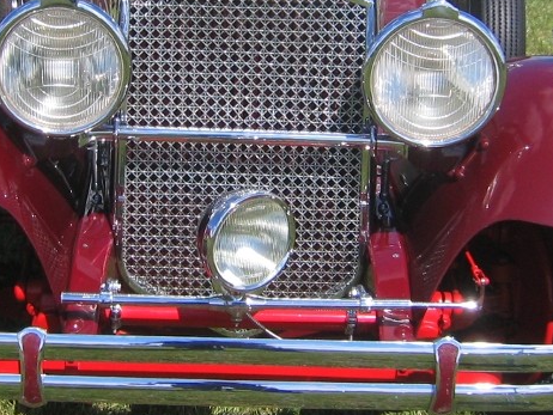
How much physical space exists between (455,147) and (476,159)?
0.21ft

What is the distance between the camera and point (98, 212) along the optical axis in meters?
2.62

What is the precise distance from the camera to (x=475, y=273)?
279cm

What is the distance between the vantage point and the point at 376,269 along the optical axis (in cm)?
256

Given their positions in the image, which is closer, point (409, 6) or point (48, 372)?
point (48, 372)

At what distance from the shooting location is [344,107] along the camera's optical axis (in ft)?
7.97

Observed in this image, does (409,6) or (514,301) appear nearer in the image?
(514,301)

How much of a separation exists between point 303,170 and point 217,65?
338 mm

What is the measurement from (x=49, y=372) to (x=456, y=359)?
3.06 feet

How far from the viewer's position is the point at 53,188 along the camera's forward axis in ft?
8.59

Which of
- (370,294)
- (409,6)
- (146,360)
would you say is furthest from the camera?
(409,6)

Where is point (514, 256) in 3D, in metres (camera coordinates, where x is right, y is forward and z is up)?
(0.67, 2.92, -0.14)

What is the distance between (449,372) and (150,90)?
932mm

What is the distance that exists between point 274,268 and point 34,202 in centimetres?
64

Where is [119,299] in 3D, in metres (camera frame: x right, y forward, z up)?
(-0.37, 2.42, -0.22)

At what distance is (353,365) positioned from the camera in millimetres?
2187

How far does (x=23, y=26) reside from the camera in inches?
87.2

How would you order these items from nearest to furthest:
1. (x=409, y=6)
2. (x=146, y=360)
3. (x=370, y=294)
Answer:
(x=146, y=360) < (x=370, y=294) < (x=409, y=6)

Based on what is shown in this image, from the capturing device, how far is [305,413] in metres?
2.96

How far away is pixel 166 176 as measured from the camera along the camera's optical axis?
2.47 metres

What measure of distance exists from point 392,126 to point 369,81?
4.8 inches

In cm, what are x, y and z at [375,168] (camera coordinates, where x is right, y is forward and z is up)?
(25, 260, 10)

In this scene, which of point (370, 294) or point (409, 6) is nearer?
point (370, 294)
